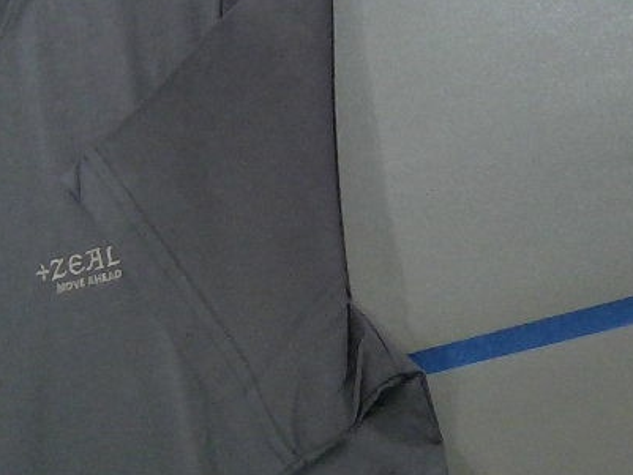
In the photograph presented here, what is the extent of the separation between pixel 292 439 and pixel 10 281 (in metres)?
0.162

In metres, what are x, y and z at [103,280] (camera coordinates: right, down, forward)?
(-0.099, 0.020, 0.349)

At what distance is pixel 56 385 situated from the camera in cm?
35.2

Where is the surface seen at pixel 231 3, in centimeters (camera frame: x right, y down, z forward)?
(-4.0, -10.9, 33.6)

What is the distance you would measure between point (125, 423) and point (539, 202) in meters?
0.205

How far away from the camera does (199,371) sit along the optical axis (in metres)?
0.330

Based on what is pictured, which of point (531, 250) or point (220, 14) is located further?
point (220, 14)

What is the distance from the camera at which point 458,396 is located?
0.963 feet

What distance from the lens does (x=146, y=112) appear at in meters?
0.348

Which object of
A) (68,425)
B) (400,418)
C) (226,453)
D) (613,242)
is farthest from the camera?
(68,425)

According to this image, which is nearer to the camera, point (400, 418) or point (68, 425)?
point (400, 418)

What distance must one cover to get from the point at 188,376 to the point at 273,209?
0.273ft

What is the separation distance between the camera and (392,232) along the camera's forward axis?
0.307 metres

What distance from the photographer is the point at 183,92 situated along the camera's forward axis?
341mm

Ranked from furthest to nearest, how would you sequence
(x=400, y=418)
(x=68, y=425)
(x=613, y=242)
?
(x=68, y=425)
(x=400, y=418)
(x=613, y=242)

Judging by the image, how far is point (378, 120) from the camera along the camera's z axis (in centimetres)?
31.2

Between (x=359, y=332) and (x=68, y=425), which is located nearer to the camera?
(x=359, y=332)

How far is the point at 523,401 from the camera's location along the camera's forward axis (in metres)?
0.285

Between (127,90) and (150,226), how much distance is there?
0.068m

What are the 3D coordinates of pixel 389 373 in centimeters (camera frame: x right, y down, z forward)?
(2.9, 5.5, 29.8)

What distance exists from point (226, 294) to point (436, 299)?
9.3cm

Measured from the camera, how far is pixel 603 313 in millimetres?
277

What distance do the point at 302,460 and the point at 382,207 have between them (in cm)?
11.0
